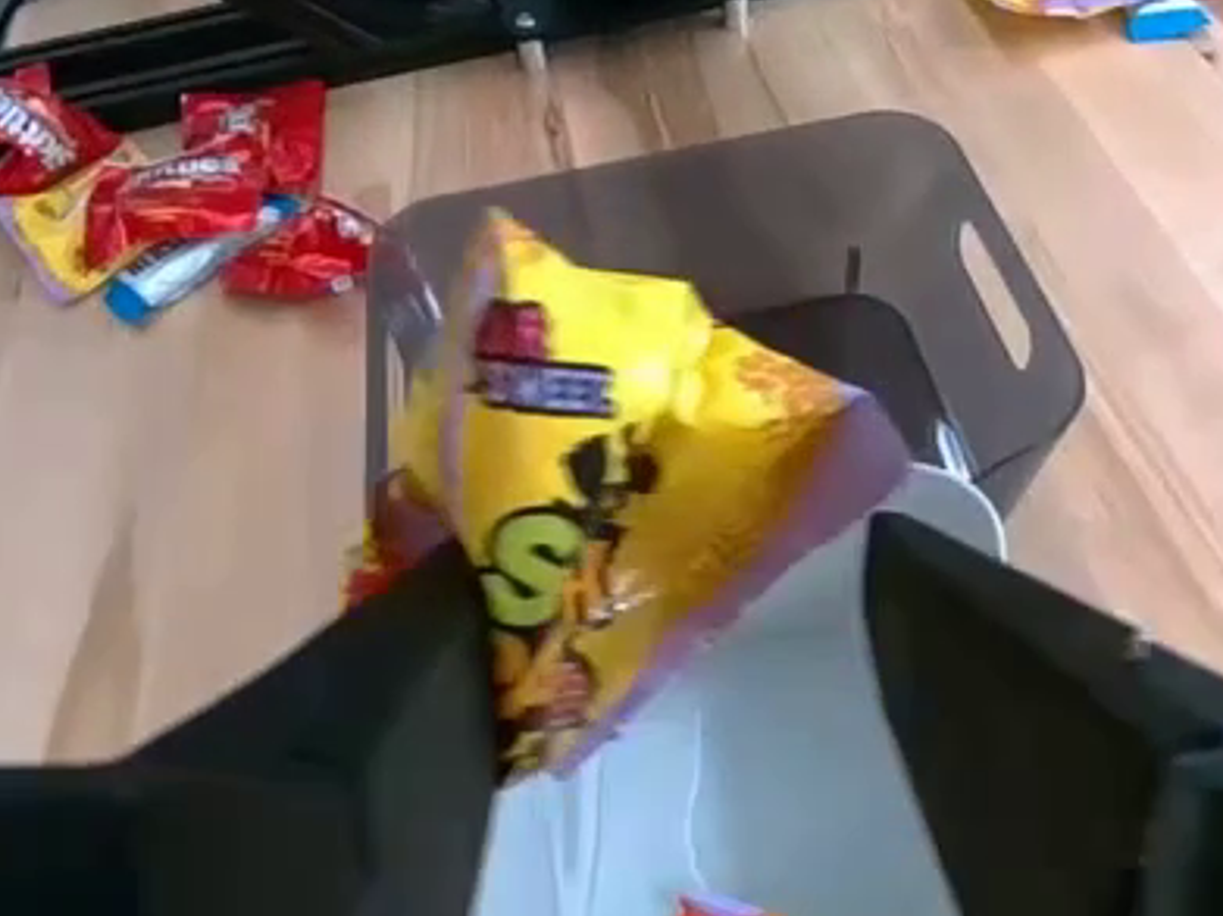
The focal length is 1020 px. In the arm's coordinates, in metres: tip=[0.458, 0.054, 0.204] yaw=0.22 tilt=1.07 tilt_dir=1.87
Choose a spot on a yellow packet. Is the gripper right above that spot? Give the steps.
Yellow packet: at (605, 498)
Spot straight below the gripper: (705, 552)
Error right in the picture ~ -0.008 m
Error up in the picture ~ -0.006 m (measured in the arm's xy plane; from this camera angle, the point appears above the landing spot)
Picture right, in the arm's axes = (cos(yaw), sin(yaw)) = (cos(0.22), sin(0.22)) = (0.976, 0.218)
Picture up, in the arm's axes = (-sin(yaw), cos(yaw)) = (-0.218, 0.976)
Move = error right * picture right + error up * picture up = -0.008 * (0.976, 0.218) + (-0.006) * (-0.218, 0.976) = (-0.006, -0.008) m
Goal = tip + move = (0.458, 0.054) + (-0.006, -0.008) = (0.452, 0.046) m
Distance to move = sqrt((-0.006)**2 + (-0.008)**2) = 0.010 m
Lined up (within 0.02 m)? 0.010 < 0.02, so yes
